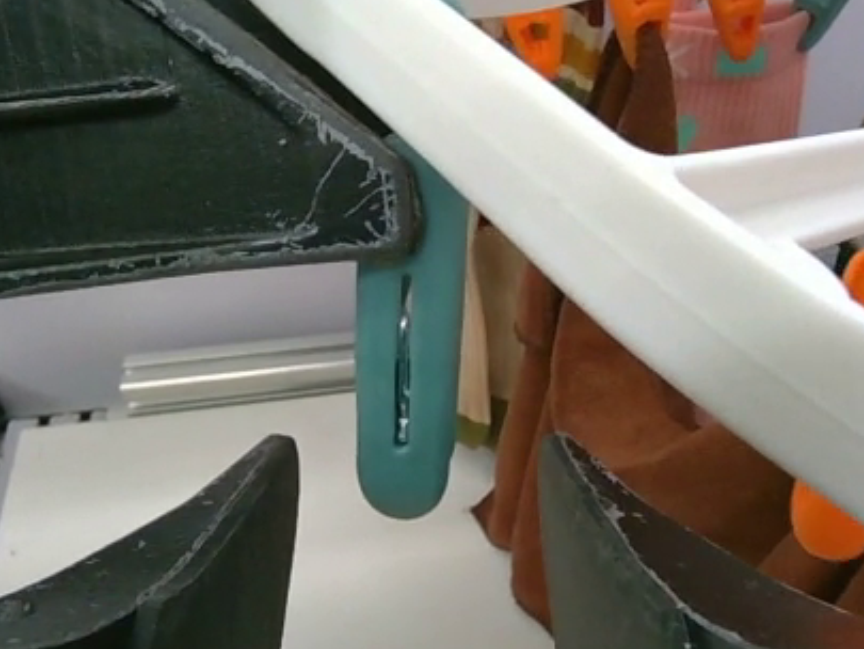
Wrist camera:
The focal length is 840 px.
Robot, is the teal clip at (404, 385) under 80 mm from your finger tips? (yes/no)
yes
